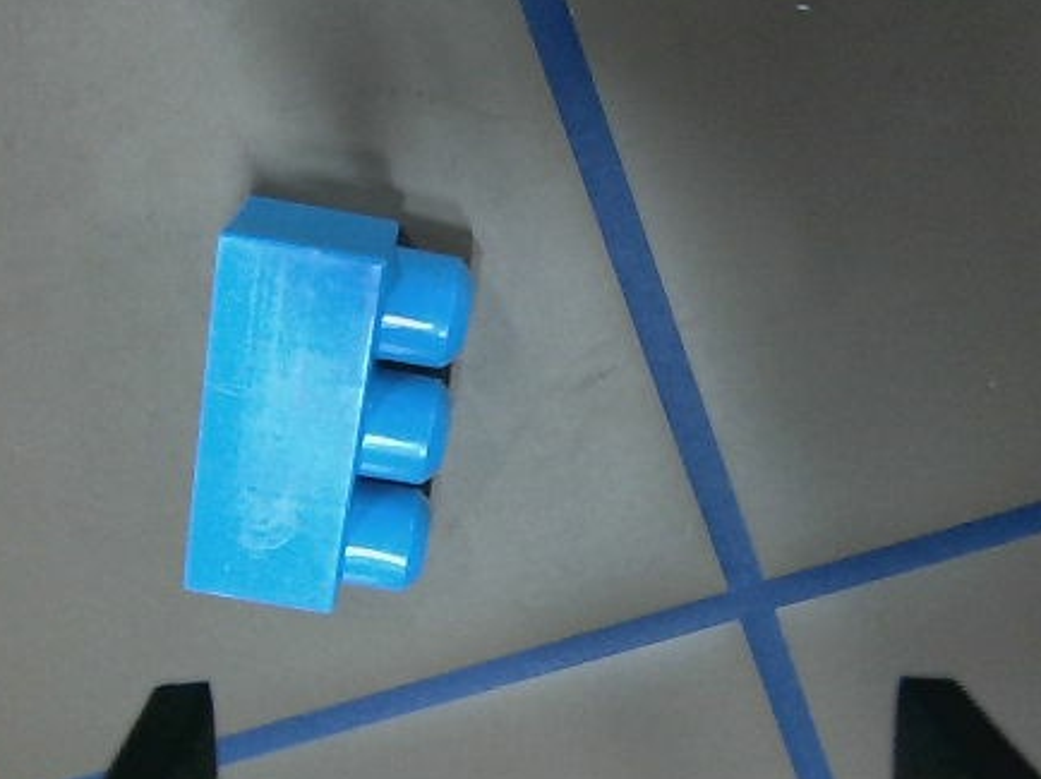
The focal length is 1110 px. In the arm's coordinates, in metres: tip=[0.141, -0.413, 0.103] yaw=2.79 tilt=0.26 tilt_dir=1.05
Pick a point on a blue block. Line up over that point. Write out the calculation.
Blue block: pixel (320, 447)
Spot straight below the gripper: (545, 378)
Gap right in the image ≈ -0.047 m
Gap up in the image ≈ 0.001 m
Image right, in the arm's axes = (cos(yaw), sin(yaw)) = (cos(2.79), sin(2.79)) = (-0.939, 0.344)
Image up, in the arm's axes = (-sin(yaw), cos(yaw)) = (-0.344, -0.939)
Move = gap right × image right + gap up × image up = -0.047 × (-0.939, 0.344) + 0.001 × (-0.344, -0.939) = (0.044, -0.017) m
Goal = tip + move = (0.141, -0.413) + (0.044, -0.017) = (0.185, -0.430) m
Length of the move = √(0.044² + (-0.017)²) = 0.047 m
Already lined up (within 0.02 m)? 0.047 ≥ 0.02, so no
